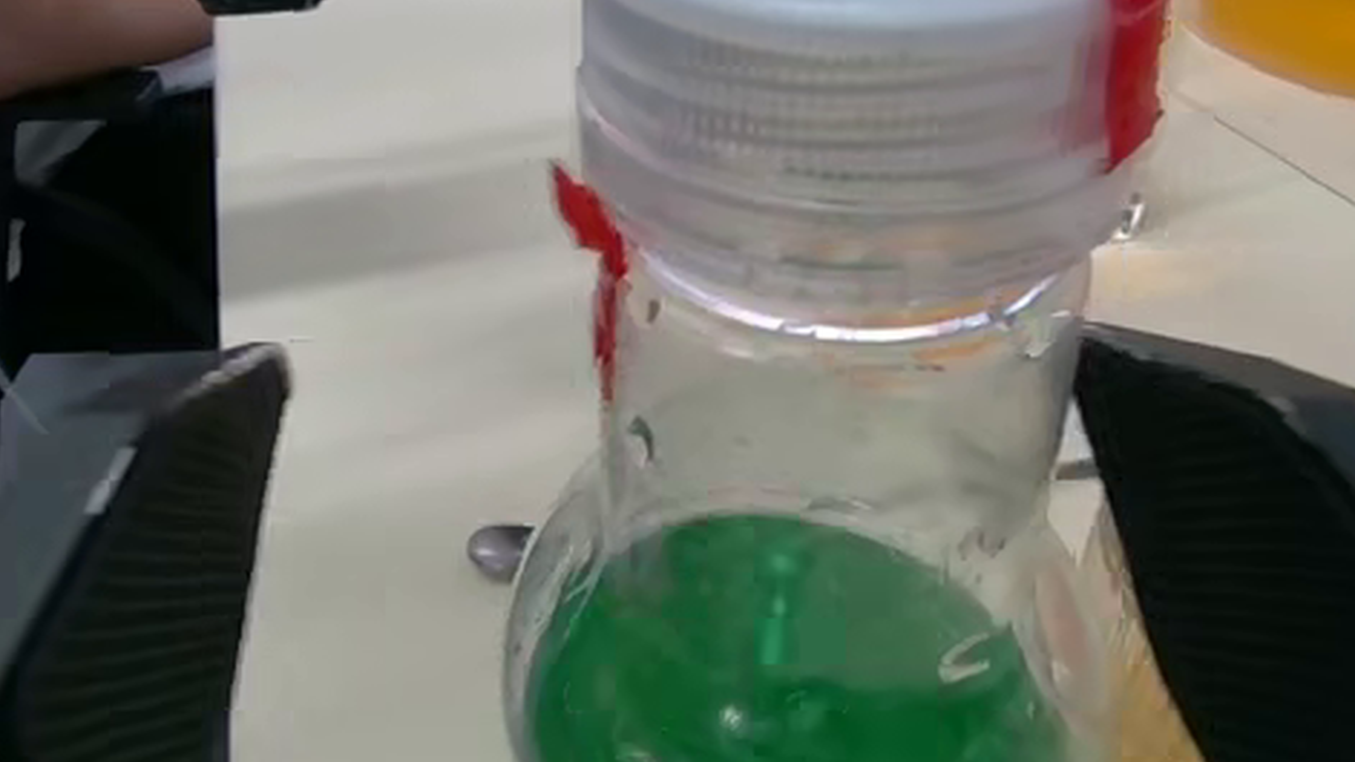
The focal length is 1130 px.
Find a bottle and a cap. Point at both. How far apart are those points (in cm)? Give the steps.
Bottle: pixel (841, 340), depth ≈ 7.4 cm
Cap: pixel (841, 102), depth ≈ 6.2 cm
Offset in the image plane ≈ 1.4 cm
Depth offset = 7.4 − 6.2 = 1.2 cm
Straight-line distance = √(offset in the image plane² + depth offset²) = √(1.4² + 1.2²) = 1.8 cm
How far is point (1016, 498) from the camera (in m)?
0.088
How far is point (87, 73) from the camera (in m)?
0.829
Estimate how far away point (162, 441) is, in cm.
7.5
